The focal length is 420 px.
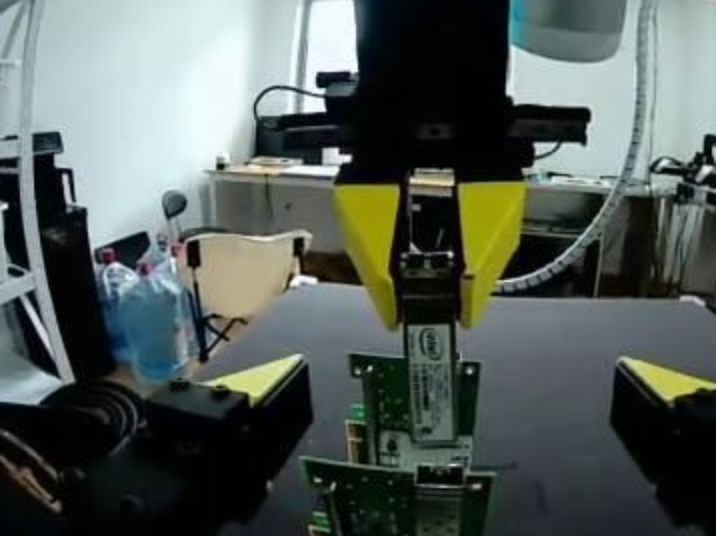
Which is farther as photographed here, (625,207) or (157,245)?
(625,207)

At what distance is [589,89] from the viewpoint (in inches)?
94.73

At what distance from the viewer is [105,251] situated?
5.640 ft

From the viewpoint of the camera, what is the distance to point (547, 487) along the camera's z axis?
272mm

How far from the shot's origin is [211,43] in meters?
2.48

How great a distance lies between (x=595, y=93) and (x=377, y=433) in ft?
9.88

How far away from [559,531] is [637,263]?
2.92 metres

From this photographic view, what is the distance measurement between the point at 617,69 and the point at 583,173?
82.0 cm

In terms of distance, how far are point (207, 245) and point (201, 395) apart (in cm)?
135.5

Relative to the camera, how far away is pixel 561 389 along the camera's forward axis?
394 mm

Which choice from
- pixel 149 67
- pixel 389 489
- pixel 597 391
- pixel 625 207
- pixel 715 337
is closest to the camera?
pixel 389 489

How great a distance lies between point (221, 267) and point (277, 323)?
3.022 ft

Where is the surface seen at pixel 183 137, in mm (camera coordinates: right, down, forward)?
(-1171, -783, 2475)

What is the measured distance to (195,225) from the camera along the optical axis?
9.009ft

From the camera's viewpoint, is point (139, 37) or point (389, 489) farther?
point (139, 37)

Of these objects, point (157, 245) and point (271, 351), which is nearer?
point (271, 351)

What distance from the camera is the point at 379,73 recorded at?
0.17m

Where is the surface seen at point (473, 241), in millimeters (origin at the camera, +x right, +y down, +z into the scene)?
(39, -9, 139)

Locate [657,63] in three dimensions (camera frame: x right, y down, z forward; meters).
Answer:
(2.067, -1.435, 2.154)

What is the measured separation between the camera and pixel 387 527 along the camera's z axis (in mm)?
139

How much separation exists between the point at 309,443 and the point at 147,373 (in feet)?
5.35

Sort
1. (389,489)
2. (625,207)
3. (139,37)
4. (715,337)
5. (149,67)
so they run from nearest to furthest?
(389,489)
(715,337)
(139,37)
(149,67)
(625,207)

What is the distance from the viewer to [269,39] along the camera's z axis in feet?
9.99
